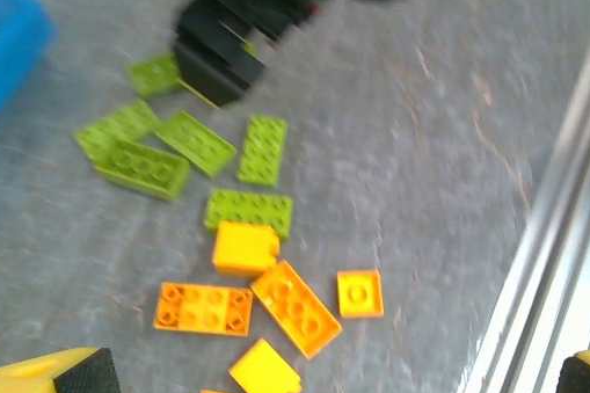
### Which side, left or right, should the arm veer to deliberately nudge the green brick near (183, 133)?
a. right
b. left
b. left

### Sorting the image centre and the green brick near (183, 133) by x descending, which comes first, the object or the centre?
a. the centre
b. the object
a. the centre

